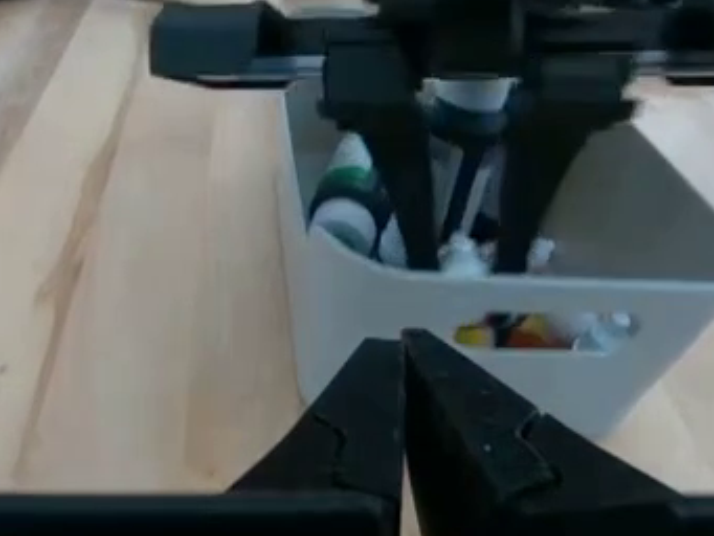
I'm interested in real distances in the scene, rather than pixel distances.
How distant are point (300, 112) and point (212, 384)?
152mm

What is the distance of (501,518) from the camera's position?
0.205ft

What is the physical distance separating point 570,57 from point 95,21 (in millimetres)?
364

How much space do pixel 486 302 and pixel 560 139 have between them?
0.167 feet

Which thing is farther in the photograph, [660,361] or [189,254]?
[189,254]

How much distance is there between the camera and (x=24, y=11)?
17.34 inches

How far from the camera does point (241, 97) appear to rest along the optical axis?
404 mm

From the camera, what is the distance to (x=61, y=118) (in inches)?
13.75

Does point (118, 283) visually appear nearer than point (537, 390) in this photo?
No

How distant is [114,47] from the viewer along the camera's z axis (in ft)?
1.391

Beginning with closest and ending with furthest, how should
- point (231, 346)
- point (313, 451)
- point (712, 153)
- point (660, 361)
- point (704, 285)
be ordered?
point (313, 451) < point (704, 285) < point (660, 361) < point (231, 346) < point (712, 153)

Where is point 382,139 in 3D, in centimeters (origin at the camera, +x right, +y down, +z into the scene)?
(0.7, -3.8, 19.9)

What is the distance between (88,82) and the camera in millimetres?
383

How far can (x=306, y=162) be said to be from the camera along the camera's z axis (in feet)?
1.122

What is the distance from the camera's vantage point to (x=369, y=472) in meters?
0.063

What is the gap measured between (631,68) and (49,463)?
206 mm

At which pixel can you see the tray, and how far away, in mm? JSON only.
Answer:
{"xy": [384, 302], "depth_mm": 189}

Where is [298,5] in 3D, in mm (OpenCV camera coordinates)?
(-47, -211, 537)
